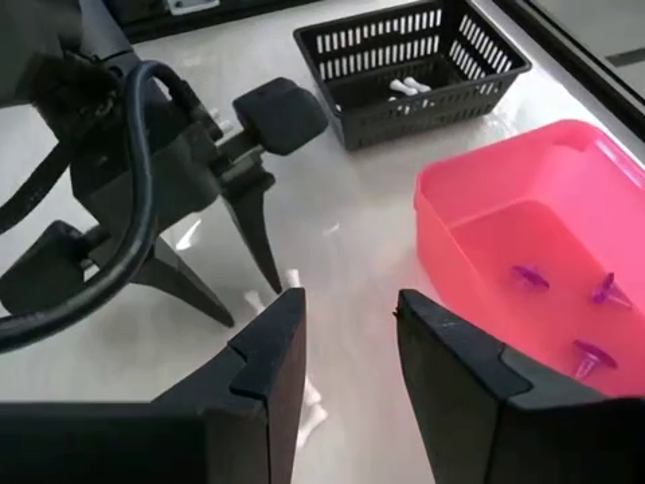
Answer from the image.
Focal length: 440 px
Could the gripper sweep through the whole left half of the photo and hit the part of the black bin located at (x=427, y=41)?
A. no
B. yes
A.

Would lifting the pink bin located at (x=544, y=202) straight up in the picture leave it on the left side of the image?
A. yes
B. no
B.

